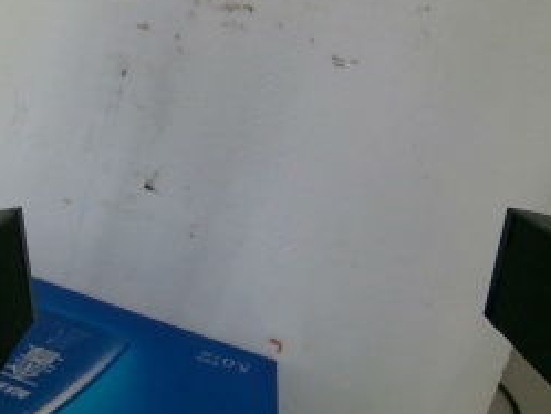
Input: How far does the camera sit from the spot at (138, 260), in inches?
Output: ~12.5 inches
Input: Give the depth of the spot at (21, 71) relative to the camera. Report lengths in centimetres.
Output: ~30.3 centimetres
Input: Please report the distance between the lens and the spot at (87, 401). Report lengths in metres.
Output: ~0.202 metres
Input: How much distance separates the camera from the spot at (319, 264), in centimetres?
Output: ~32.0 centimetres
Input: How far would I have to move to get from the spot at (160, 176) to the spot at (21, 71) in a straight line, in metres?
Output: ~0.118 metres
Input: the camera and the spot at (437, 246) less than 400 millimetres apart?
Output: yes
